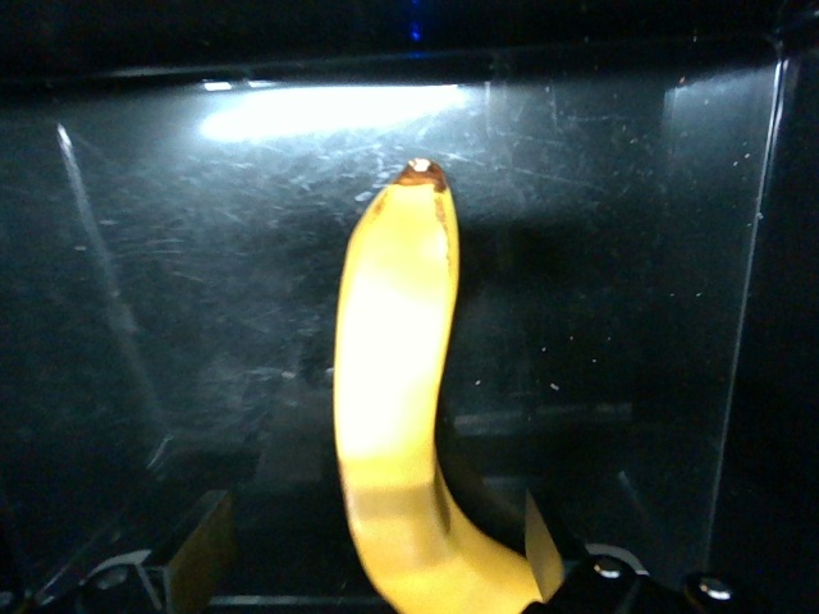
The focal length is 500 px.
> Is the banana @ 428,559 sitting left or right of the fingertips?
right
